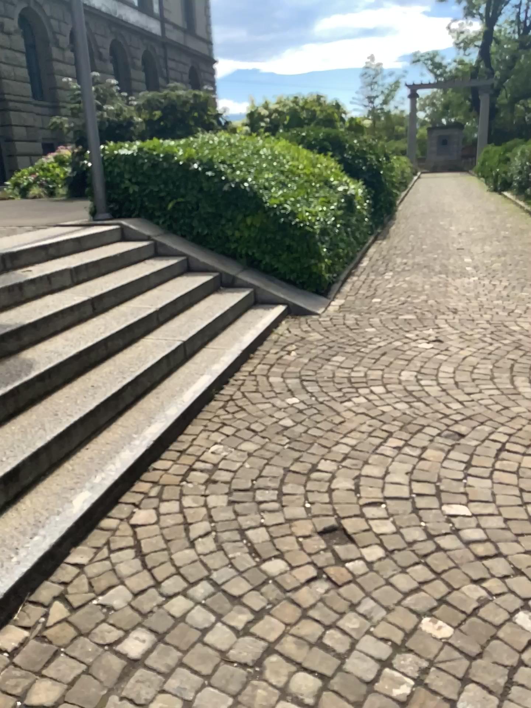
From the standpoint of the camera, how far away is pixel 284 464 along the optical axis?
2916 mm

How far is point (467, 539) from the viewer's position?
228cm

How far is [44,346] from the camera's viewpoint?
342cm

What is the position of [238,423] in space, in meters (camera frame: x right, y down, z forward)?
(-0.16, 0.45, 3.39)

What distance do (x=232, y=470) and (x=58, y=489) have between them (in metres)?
0.82

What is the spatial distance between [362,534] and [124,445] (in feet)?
4.14

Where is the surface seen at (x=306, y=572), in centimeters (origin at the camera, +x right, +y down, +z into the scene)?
(16, 83, 213)

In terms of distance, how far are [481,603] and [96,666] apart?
1.25 meters

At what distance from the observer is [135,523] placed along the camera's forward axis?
242cm

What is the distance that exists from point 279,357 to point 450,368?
1282 mm

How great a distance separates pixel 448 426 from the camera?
10.8ft

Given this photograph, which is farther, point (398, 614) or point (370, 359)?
point (370, 359)

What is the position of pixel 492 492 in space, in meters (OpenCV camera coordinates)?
(1.02, 0.66, 2.60)

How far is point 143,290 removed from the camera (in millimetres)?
4766

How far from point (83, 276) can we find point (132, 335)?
85 centimetres

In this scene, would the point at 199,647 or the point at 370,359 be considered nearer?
the point at 199,647

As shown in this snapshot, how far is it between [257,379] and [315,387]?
0.43m

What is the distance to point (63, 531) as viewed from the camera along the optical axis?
2.20 m

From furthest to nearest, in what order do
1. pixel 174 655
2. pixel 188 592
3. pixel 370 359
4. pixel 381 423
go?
pixel 370 359 → pixel 381 423 → pixel 188 592 → pixel 174 655

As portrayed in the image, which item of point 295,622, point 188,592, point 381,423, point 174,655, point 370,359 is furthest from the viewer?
point 370,359

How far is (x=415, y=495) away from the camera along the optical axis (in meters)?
2.61

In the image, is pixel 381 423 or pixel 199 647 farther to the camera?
pixel 381 423

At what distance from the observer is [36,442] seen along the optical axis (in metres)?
2.66
